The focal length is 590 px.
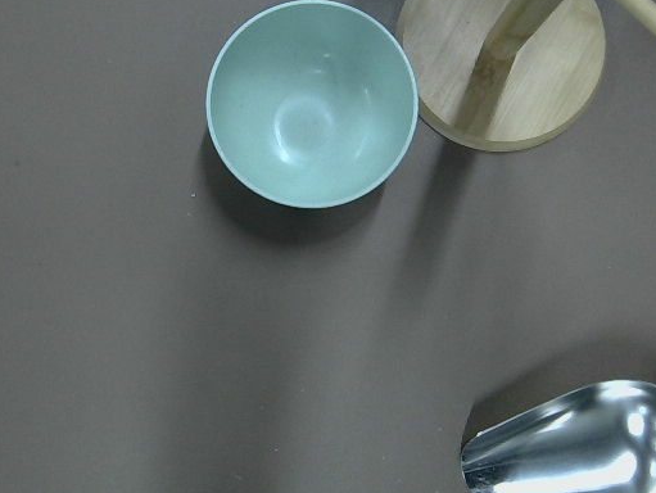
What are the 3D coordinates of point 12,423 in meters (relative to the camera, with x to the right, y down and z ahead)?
(-0.222, 0.125, 0.411)

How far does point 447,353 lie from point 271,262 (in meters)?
0.14

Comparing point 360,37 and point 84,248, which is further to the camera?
point 84,248

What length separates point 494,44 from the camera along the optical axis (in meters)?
0.39

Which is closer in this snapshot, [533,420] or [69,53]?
[533,420]

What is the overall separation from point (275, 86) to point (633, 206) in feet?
0.88

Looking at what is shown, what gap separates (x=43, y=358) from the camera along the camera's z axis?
1.359 ft

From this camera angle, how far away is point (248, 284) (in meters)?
0.42

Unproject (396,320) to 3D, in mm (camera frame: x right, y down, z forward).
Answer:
(48, 52, 423)

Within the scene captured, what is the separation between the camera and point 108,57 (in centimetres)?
42.8

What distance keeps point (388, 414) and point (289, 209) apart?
16.0cm

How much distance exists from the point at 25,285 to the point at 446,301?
11.83 inches

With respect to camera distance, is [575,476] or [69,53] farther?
[69,53]

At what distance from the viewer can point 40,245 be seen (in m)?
0.42

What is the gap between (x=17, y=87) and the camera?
42.5 cm

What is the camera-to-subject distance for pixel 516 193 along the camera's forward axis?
1.414 feet

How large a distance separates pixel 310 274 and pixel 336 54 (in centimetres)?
15.3

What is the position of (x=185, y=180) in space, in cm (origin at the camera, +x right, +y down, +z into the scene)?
(-10.3, -4.8, 42.5)

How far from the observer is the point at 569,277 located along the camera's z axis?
16.84 inches

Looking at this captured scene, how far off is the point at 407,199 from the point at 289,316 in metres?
0.12

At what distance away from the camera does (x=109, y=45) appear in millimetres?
428
